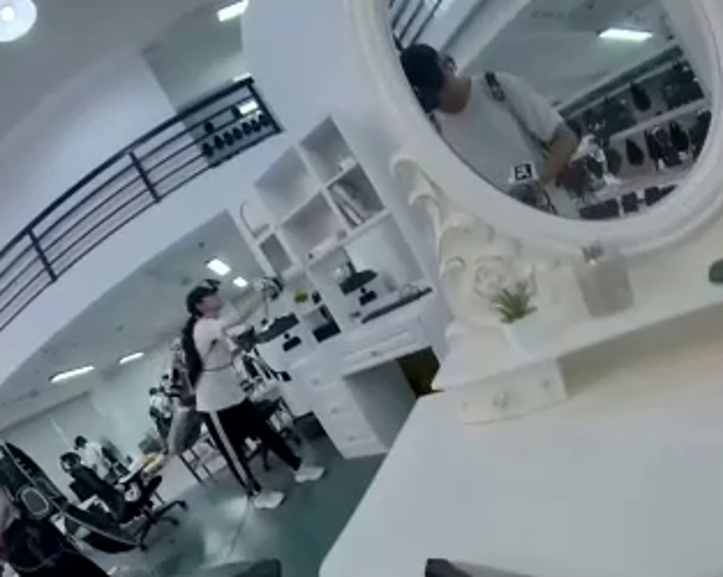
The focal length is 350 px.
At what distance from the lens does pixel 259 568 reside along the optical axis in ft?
0.252

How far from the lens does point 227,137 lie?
12.321 feet

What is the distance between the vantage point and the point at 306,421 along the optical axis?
9.965 ft

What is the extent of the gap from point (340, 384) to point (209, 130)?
3310 mm

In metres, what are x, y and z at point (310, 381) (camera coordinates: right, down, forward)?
(-0.322, 0.581, 2.126)

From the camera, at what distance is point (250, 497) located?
2.344 metres

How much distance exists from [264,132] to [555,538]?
4280 mm

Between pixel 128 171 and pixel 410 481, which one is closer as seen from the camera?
pixel 410 481

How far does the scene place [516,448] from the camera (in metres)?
0.410

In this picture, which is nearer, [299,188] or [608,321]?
[608,321]

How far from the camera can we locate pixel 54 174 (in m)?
3.208

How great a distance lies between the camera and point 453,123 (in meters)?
0.542

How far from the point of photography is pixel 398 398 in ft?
7.623

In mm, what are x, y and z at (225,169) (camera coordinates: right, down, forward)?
(-1416, -1309, 3635)

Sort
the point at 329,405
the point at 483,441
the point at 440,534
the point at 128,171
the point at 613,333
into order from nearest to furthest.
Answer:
the point at 440,534, the point at 613,333, the point at 483,441, the point at 329,405, the point at 128,171

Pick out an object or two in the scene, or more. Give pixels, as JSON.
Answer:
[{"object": "tabletop", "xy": [719, 455]}, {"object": "oval mirror", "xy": [590, 77]}]

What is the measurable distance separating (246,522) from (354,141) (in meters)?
2.575

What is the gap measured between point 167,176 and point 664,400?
4218mm
